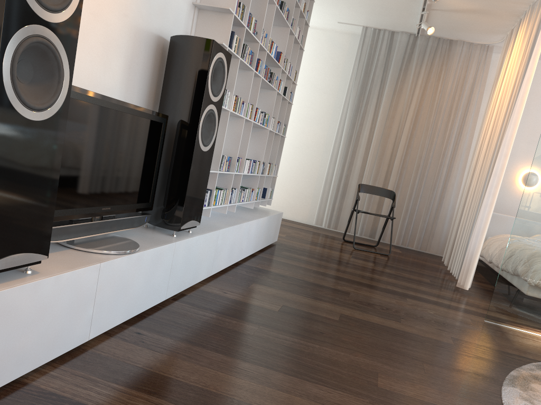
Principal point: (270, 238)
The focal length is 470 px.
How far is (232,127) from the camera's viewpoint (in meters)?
3.33

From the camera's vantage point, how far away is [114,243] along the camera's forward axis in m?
1.99

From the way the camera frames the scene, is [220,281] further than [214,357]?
Yes

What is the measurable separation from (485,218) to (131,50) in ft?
10.7

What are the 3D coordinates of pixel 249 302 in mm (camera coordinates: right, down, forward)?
(-121, 376, 2701)

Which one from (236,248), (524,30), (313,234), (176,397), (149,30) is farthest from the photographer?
(313,234)

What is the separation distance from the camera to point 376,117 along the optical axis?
628cm

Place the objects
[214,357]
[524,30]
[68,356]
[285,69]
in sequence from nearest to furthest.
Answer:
[68,356], [214,357], [285,69], [524,30]

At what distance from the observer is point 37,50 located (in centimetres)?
125

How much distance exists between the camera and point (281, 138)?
465 centimetres

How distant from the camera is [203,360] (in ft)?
6.05

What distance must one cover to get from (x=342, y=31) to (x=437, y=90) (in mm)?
1611

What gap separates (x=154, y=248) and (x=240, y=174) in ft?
5.17

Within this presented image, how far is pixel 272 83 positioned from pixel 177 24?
55.4 inches

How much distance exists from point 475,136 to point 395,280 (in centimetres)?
318

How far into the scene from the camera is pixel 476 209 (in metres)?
4.54

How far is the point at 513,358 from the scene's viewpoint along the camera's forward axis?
270 centimetres

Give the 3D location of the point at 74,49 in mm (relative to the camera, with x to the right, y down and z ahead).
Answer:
(-569, -547, 1359)

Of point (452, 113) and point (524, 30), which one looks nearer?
point (524, 30)

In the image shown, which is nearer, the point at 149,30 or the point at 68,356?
the point at 68,356

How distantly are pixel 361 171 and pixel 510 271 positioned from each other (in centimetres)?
329

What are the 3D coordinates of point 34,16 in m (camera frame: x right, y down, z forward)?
(-0.60, -0.57, 1.19)

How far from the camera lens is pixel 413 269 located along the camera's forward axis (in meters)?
5.00
